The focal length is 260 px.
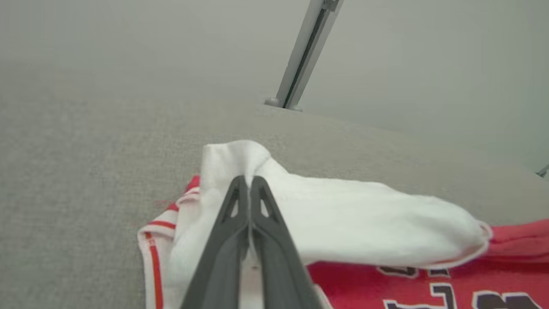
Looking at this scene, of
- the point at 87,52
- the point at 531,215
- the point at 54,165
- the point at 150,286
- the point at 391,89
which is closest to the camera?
the point at 150,286

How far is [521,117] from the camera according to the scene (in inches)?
32.50

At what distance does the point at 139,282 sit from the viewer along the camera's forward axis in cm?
12.6

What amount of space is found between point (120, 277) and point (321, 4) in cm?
63.1

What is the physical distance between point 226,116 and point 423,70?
0.62 meters

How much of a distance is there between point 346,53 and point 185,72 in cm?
39.5

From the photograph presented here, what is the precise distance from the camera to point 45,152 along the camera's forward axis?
16.9cm

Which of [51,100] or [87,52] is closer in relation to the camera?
[51,100]

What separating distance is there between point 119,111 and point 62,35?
18.71 inches

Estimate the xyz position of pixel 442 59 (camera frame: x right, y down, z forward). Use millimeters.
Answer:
(429, -242, 678)

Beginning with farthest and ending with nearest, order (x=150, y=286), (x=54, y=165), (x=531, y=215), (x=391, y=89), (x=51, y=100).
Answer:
1. (x=391, y=89)
2. (x=531, y=215)
3. (x=51, y=100)
4. (x=54, y=165)
5. (x=150, y=286)

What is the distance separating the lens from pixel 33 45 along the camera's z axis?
0.52 meters

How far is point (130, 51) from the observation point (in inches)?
22.25

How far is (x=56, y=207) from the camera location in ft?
0.46

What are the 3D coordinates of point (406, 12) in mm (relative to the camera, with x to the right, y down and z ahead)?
(297, -321, 596)

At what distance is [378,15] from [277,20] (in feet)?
0.74

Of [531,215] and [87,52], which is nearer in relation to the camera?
[531,215]

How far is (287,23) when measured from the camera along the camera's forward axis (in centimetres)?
58.8

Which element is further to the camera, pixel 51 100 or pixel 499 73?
pixel 499 73

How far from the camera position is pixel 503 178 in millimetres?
441

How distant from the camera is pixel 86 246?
0.424ft

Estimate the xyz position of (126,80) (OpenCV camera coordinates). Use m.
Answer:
(-0.179, -0.090, 0.297)

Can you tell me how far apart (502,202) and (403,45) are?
438mm
